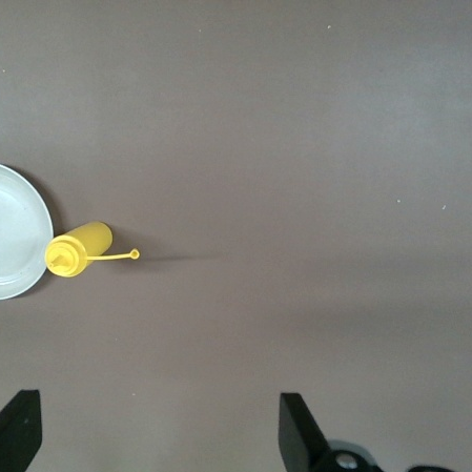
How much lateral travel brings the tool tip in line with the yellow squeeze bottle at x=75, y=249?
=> Should be 11.2 cm to the left.
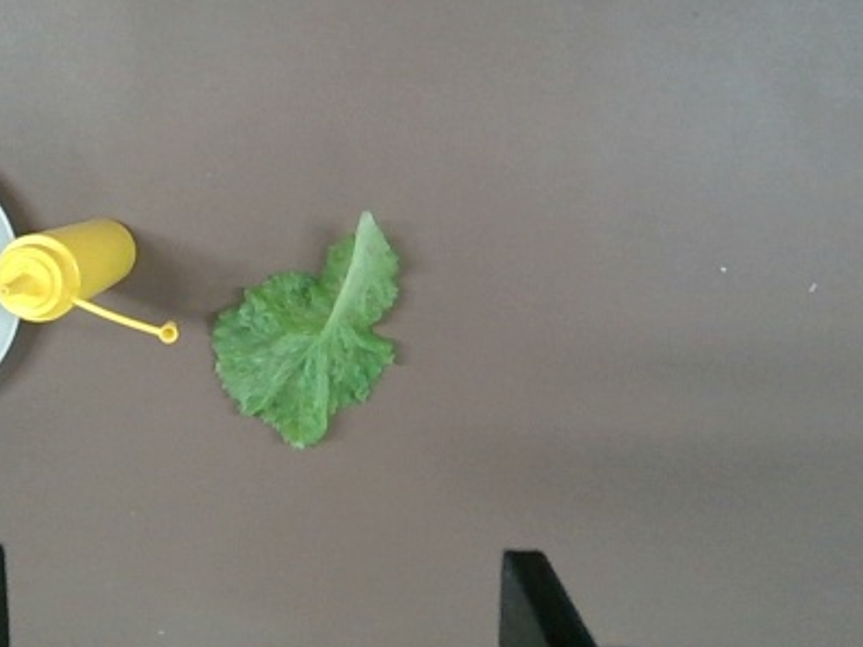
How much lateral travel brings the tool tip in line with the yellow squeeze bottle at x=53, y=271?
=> Should be 12.4 cm to the left.
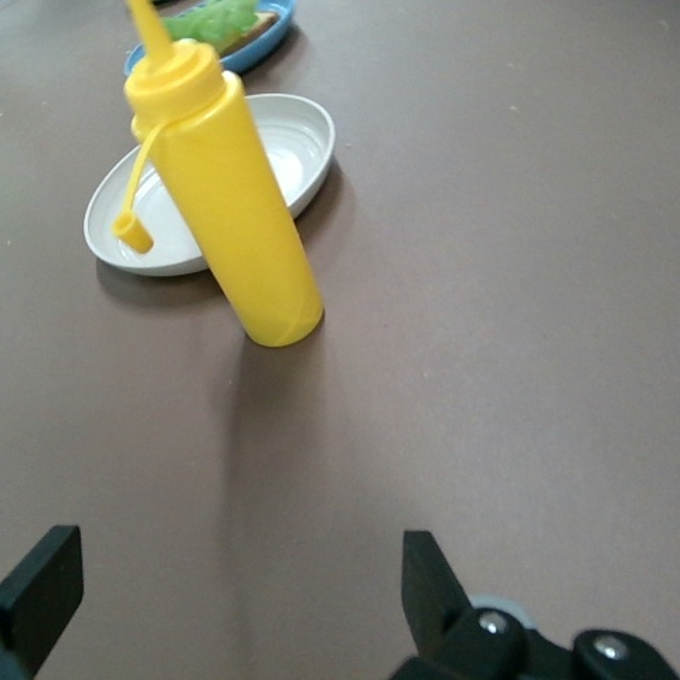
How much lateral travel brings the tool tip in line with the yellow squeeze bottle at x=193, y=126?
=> Should be 2.3 cm to the left.
